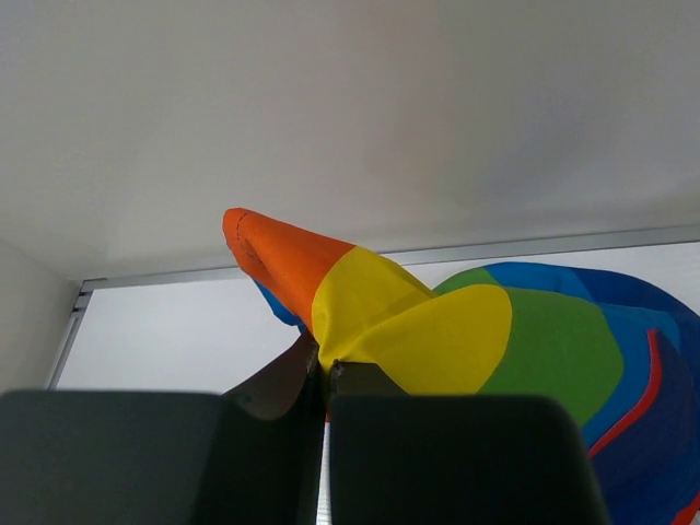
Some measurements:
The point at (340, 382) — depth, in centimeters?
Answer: 8 centimeters.
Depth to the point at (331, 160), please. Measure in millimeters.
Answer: Estimated at 455 millimeters.
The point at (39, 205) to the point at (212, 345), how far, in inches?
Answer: Around 11 inches, point to point.
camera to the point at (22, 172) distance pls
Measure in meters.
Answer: Close to 0.49 meters.
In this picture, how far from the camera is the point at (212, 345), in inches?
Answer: 24 inches or so.
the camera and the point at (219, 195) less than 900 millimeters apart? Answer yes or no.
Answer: yes
